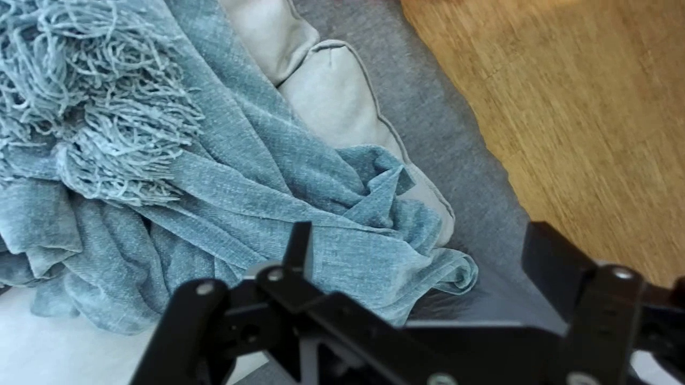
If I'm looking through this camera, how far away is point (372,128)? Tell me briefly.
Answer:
The range from the camera to point (372,128) is 50.7 centimeters.
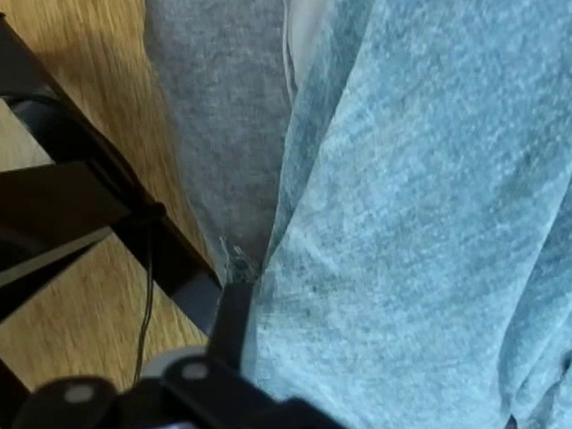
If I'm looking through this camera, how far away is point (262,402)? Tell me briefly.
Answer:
The range from the camera to point (262,402) is 10.1 centimeters.
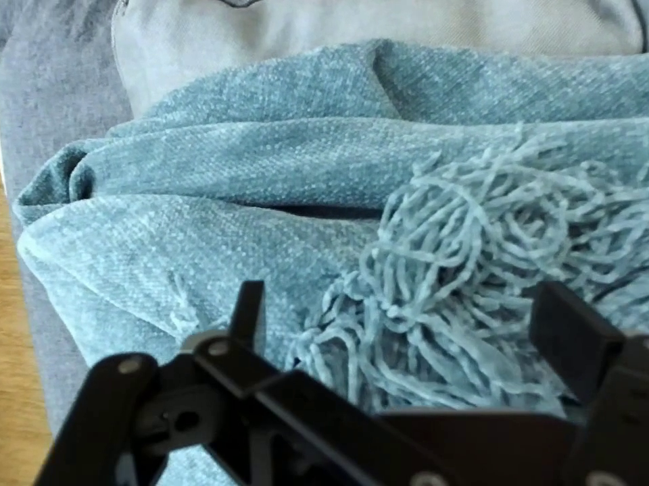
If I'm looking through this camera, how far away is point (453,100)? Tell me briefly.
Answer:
The range from the camera to point (453,100) is 26.1 centimeters.
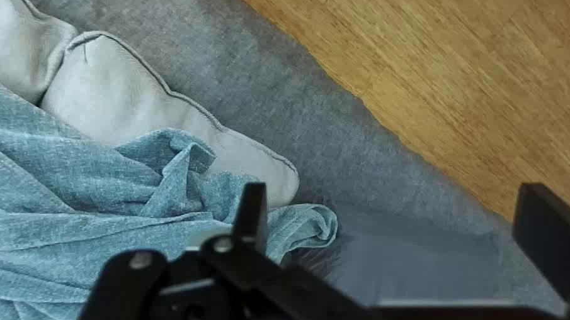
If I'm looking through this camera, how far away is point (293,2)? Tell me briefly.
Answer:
The range from the camera to point (293,2) is 120.9 centimeters.
